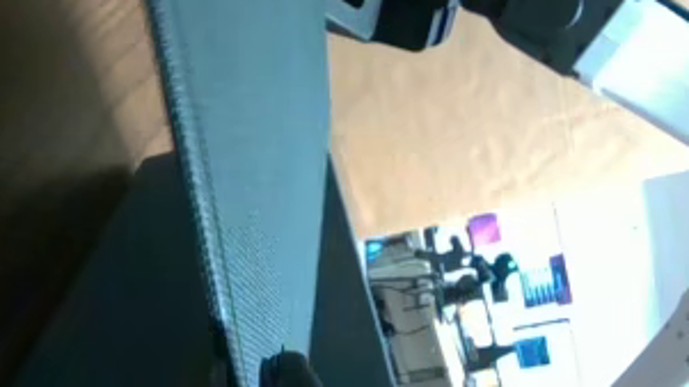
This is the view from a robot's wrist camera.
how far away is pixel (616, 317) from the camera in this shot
300.8 cm.
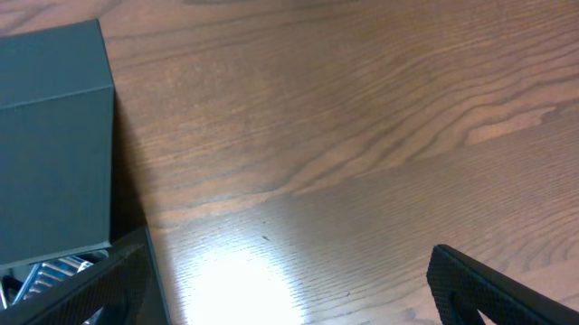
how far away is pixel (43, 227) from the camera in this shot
27.2 cm.
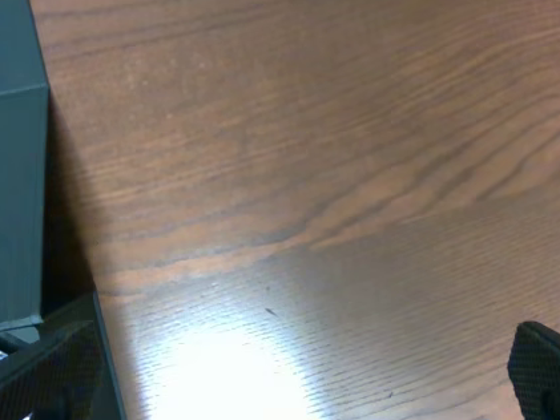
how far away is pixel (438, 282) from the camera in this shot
35.8 cm.
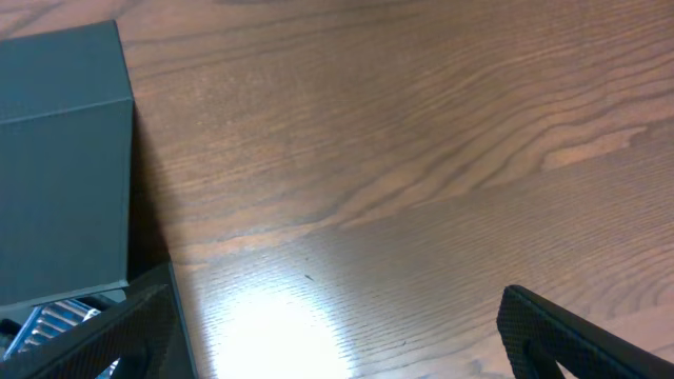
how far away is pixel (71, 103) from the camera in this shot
33.5 cm.
